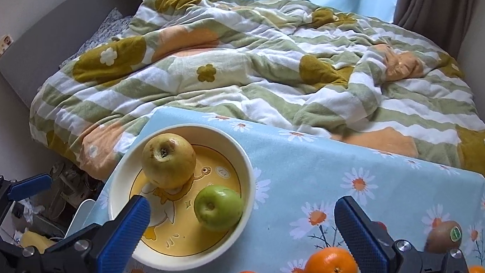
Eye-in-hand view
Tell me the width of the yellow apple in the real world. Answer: From the image, the width of the yellow apple is estimated at 71 mm.
